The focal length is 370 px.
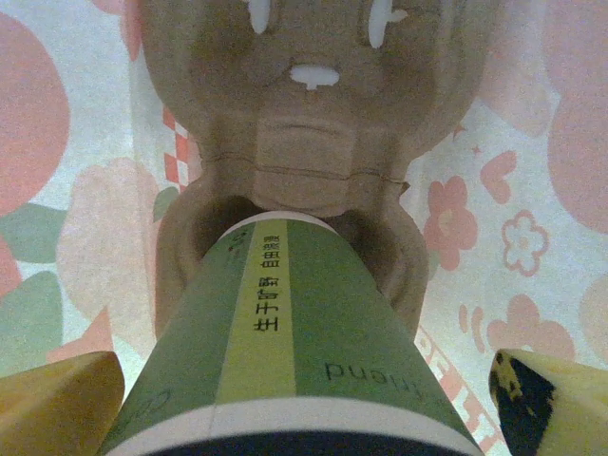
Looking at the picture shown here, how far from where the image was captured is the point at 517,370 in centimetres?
8.2

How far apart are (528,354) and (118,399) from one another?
0.321 feet

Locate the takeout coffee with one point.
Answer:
(304, 342)

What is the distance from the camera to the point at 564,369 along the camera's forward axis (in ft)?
0.25

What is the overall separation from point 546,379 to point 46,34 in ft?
0.67

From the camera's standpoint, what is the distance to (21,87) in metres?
0.16

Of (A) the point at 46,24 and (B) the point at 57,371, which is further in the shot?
(A) the point at 46,24

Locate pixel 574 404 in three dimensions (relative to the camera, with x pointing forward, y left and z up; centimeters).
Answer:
(6.5, -4.8, -3.1)

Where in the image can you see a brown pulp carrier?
[313, 142]

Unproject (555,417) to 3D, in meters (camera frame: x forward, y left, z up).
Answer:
(0.070, -0.048, -0.036)

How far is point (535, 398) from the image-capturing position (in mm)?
76

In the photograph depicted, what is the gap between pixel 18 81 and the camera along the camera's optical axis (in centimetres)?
15.9

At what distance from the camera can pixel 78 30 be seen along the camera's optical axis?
152 millimetres

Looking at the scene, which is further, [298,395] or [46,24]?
[46,24]

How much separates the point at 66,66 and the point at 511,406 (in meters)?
0.20

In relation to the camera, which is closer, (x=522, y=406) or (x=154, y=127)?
(x=522, y=406)

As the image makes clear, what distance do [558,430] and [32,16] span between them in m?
0.22

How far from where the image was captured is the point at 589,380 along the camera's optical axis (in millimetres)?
71

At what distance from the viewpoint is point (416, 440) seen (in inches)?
2.00
